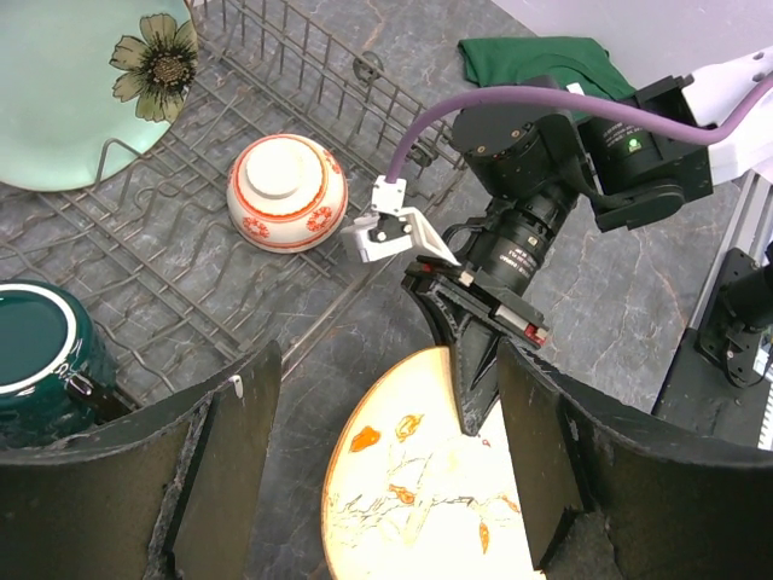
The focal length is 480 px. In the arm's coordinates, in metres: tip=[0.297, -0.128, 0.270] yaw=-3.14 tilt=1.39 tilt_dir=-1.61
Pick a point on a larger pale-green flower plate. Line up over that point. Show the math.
Larger pale-green flower plate: pixel (98, 71)
Going straight down, the gripper lands at: (314, 472)
Offset right in the picture ~ -0.204 m
Offset up in the picture ~ 0.276 m
Picture right, in the arm's axes = (cos(yaw), sin(yaw)) = (cos(-3.14), sin(-3.14)) = (-1.000, -0.002)
Picture up, in the arm's axes = (-sin(yaw), cos(yaw)) = (0.002, -1.000)
Move = offset right * picture right + offset up * picture up = -0.204 * (-1.000, -0.002) + 0.276 * (0.002, -1.000) = (0.205, -0.276) m
Goal = tip + move = (0.297, -0.128) + (0.205, -0.276) = (0.502, -0.404) m
Length of the move = sqrt(0.205**2 + (-0.276)**2) = 0.344 m
Lined up before the move (within 0.02 m)? 0.344 >= 0.02, so no
